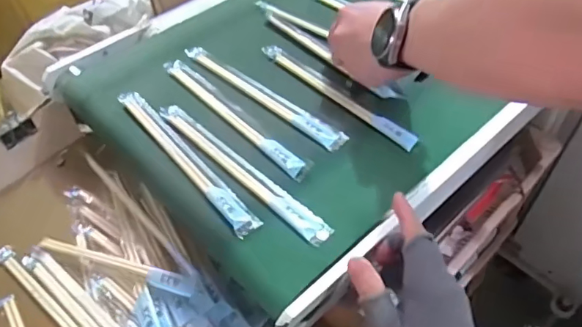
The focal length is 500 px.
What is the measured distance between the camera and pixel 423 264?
39.1 centimetres

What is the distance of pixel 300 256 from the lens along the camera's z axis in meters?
0.424

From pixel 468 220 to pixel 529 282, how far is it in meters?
0.479

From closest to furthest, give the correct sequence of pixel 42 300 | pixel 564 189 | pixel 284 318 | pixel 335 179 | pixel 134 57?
pixel 284 318, pixel 335 179, pixel 42 300, pixel 134 57, pixel 564 189

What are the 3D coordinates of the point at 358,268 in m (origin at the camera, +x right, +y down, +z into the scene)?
(0.053, 0.083, 0.396)

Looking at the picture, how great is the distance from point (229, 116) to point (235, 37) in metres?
0.142

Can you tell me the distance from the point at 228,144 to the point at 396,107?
18.5cm

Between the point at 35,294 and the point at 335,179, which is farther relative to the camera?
the point at 35,294

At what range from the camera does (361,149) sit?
50.0 centimetres

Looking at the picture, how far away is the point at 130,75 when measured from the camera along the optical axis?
0.581 m

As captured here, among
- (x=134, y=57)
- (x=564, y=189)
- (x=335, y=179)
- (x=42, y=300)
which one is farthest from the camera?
(x=564, y=189)

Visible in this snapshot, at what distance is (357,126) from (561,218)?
0.524m

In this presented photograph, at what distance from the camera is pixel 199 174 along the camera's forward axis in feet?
1.556

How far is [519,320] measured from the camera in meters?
1.044

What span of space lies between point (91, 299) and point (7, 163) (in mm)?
216

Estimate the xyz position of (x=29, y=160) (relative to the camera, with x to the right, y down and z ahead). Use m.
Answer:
(-0.330, -0.004, 0.632)

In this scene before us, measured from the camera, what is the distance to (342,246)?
0.430 metres

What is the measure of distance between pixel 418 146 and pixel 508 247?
0.574 meters

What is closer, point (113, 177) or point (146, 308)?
point (146, 308)

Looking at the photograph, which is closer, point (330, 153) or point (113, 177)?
point (330, 153)

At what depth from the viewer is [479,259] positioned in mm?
821

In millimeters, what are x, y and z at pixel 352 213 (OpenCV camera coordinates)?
(56, 46, 454)

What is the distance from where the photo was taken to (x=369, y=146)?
0.502m
